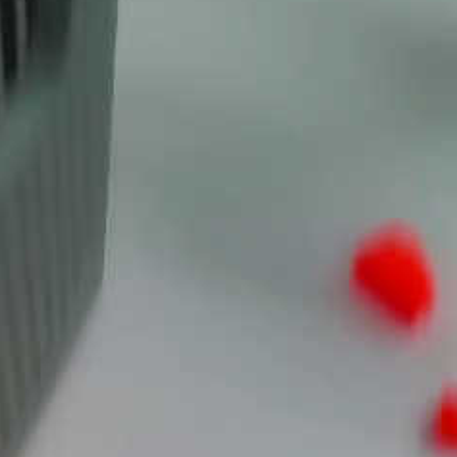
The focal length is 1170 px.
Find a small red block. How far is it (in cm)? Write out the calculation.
Location: (392, 274)
Endpoints: (365, 240), (430, 305)
Apparent size = sqrt((430 - 365)^2 + (305 - 240)^2) = 92 px
Real size: about 3.2 cm
Depth = focal length * real size / apparent size = 1170 * 3.2 / 92 = 40.7 cm
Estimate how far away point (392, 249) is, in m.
0.406
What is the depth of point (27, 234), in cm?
29.9
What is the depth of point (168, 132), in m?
0.469
